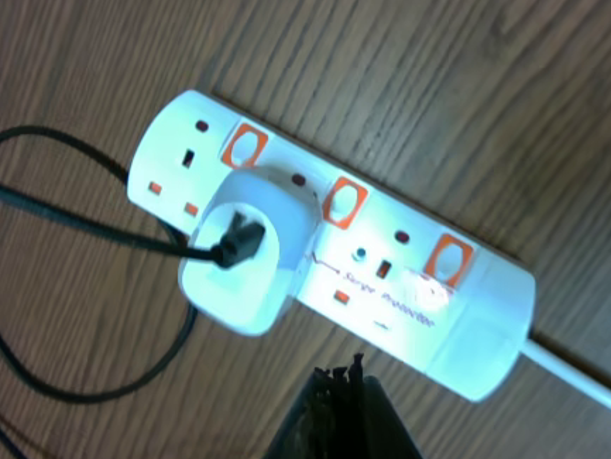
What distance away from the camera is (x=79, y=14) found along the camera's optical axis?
10.36 inches

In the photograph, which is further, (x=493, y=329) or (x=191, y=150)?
(x=191, y=150)

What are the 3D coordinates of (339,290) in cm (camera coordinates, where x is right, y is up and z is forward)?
(1.6, -2.8, 21.5)

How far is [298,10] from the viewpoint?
225mm

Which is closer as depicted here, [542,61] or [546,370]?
[542,61]

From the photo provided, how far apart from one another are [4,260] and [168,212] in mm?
145

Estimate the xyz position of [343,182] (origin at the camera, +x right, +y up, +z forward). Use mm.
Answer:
(18, 21, 210)

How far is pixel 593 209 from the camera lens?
0.197m

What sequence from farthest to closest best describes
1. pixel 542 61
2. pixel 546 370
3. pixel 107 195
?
pixel 107 195 > pixel 546 370 > pixel 542 61

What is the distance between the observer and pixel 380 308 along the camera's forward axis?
21.0 cm

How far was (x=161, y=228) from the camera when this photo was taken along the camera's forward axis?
26.8 cm

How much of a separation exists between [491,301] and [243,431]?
16.9cm

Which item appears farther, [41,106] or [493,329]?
[41,106]

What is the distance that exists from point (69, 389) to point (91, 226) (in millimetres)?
214

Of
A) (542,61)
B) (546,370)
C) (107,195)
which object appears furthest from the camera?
(107,195)

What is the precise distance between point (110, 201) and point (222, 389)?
127mm

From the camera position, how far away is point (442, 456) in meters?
0.240

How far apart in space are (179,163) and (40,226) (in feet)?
0.410

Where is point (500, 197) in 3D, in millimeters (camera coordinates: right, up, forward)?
(92, 15, 209)

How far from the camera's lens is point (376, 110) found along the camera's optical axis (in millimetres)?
221

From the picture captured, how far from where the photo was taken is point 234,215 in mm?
187

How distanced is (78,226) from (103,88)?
0.152 m

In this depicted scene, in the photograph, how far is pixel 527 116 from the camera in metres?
0.199
